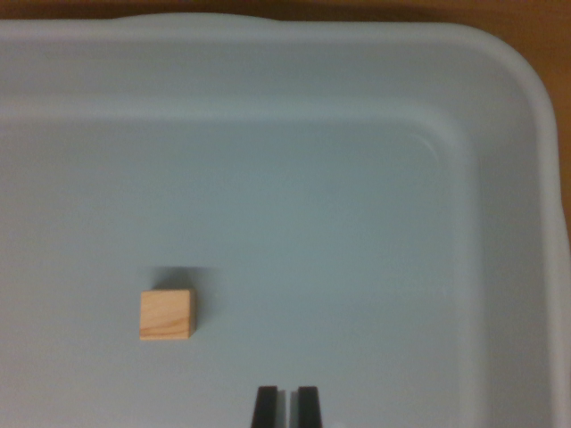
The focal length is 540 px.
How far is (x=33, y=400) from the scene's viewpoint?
20.54 inches

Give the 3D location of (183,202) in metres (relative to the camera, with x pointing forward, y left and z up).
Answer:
(0.547, 0.106, 0.017)

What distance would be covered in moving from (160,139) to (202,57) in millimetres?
104

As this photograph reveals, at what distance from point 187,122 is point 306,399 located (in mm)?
451

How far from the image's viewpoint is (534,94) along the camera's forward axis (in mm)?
460

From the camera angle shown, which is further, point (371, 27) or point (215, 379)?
point (215, 379)

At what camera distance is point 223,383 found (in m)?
0.531

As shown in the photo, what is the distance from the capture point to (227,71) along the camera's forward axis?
0.516 m

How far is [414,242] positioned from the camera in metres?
0.555

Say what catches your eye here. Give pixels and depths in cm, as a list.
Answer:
- pale tray (500, 71): 47.6 cm
- wooden cube (167, 314): 49.3 cm

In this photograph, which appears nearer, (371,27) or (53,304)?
(371,27)

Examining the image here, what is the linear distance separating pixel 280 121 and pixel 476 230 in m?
0.227

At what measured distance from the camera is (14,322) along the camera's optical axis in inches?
20.78

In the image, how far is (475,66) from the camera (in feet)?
1.597

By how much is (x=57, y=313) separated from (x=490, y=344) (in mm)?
419

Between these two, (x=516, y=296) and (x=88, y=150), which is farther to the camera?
(x=88, y=150)

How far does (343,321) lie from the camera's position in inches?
21.38

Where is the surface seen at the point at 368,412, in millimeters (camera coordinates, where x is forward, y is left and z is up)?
(535, -78, -188)
